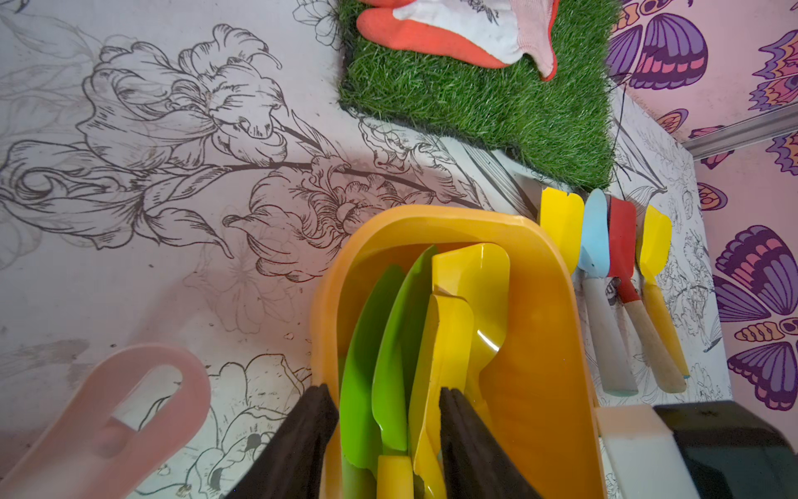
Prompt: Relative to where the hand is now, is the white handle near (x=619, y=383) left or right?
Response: It's right for the white handle near (x=619, y=383).

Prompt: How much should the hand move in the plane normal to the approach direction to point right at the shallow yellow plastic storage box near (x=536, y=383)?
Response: It's 3.7 in to the right and 2.5 in down.

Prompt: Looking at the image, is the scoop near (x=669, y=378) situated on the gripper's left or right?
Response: Easy: right.

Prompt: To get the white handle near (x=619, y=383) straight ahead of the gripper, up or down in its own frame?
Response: In the gripper frame, the vertical direction toward the white handle near (x=619, y=383) is down.

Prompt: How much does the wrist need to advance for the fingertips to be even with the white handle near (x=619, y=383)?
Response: About 4.4 in, forward only.

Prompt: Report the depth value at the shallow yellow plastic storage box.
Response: Roughly 6.9 in.

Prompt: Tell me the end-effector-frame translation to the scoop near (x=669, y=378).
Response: In the gripper frame, the offset from the fingertips to the scoop near (x=669, y=378) is 11.3 in to the right, 6.0 in down and 5.3 in forward.

